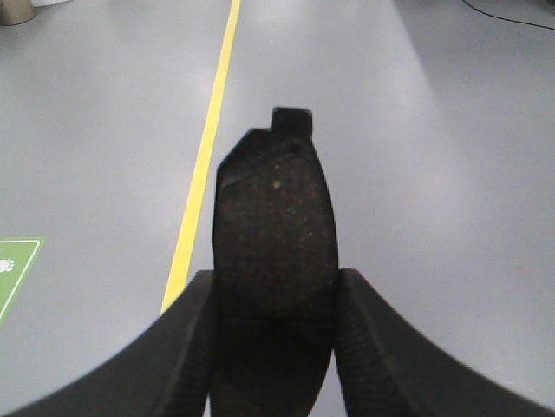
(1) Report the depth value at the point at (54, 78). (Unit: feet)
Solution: 7.4 ft
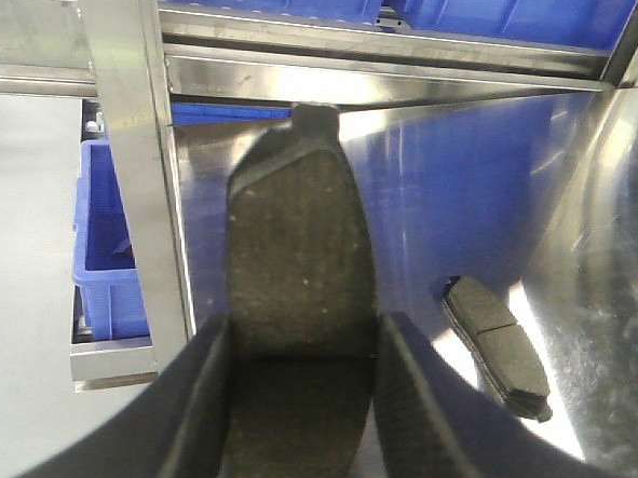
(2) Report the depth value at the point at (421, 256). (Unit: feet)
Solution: 1.4 ft
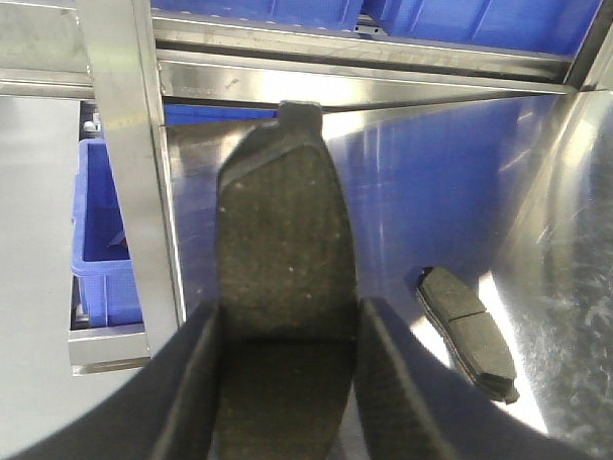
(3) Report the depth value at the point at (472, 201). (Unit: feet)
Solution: 1.6 ft
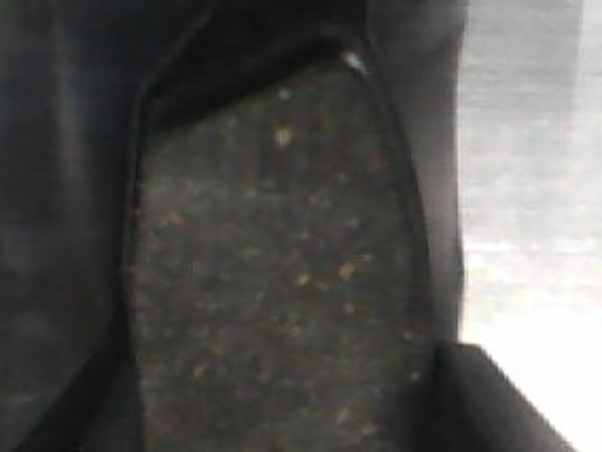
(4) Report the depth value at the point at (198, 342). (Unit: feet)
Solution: 0.4 ft
